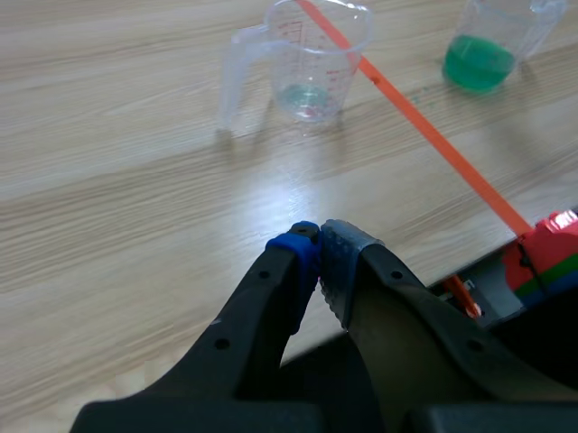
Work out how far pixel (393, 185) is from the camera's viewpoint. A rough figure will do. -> 32 centimetres
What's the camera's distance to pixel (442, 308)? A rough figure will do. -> 8 centimetres
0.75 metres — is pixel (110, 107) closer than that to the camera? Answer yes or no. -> Yes
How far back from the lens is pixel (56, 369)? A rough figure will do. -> 21 centimetres
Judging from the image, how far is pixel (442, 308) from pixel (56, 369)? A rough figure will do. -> 23 centimetres
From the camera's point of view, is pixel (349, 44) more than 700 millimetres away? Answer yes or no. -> No
